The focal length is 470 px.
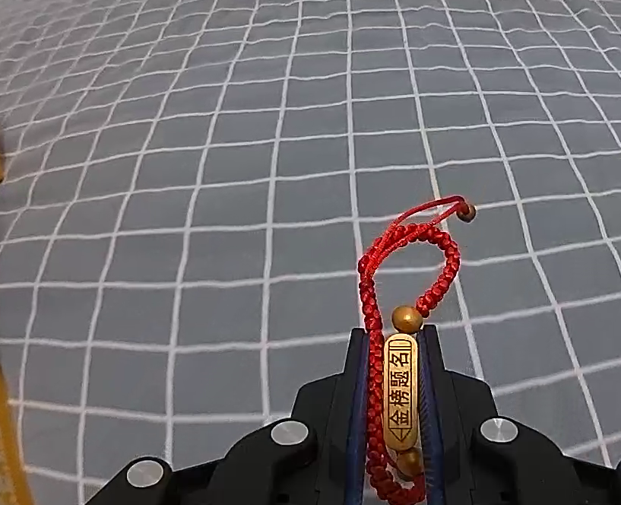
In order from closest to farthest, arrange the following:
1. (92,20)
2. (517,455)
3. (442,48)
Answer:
(517,455)
(442,48)
(92,20)

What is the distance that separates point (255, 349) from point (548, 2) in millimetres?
469

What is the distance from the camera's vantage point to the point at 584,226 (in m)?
0.243

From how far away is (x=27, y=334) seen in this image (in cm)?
24.1

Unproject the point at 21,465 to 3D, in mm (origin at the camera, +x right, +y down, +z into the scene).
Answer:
(-163, 115, 200)

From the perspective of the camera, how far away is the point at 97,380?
0.730ft

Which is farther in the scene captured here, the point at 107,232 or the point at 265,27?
the point at 265,27

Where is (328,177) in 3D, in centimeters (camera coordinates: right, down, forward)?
(1.1, -4.6, 28.7)

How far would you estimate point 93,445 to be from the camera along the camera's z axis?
20.3 cm

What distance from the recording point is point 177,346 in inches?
9.11

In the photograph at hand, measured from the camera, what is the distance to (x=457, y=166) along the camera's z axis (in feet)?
0.926

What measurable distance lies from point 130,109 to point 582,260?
0.352 m

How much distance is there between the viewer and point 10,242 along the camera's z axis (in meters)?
0.285

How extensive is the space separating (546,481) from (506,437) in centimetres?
1.1

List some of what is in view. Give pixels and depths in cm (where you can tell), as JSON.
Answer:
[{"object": "red braided cord bracelet", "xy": [403, 311]}, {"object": "grey checked bed", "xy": [395, 77], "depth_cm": 34.4}]

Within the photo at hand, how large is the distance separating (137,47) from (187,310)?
0.322 m

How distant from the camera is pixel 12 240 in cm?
28.7

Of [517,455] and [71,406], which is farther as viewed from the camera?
[71,406]
